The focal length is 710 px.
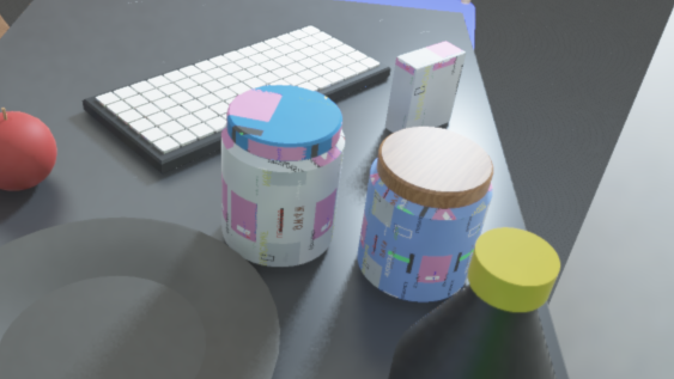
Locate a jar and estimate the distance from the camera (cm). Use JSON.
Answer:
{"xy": [280, 173], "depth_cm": 48.1}

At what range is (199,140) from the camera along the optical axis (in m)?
0.642

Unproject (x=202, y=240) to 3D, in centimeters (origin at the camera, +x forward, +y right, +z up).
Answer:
(53.2, -10.1, -3.9)

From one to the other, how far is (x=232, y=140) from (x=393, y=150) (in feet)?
0.367

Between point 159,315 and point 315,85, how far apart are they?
33.2 cm

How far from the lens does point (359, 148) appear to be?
0.681 m

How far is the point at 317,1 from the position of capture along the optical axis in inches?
37.23

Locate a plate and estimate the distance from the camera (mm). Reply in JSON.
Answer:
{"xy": [87, 360], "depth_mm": 452}

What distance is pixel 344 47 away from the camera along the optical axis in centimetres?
81.1

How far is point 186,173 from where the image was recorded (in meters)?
0.624

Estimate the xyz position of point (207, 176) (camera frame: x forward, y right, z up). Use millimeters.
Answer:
(624, -114, 12)

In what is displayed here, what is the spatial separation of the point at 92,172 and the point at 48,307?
0.527 feet

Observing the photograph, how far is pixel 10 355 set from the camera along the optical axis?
0.449 m

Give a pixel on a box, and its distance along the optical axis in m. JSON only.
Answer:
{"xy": [424, 87], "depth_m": 0.675}

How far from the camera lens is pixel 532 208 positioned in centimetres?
208.0

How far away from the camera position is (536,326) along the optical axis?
0.258m
